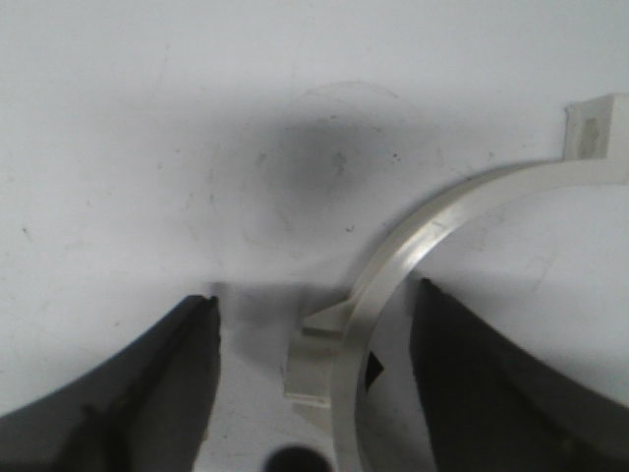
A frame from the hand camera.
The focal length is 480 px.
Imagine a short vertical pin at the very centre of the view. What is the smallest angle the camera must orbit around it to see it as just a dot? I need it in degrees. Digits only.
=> 5
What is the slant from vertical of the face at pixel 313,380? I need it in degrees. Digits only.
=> 84
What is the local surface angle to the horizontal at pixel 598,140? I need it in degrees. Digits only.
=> 83
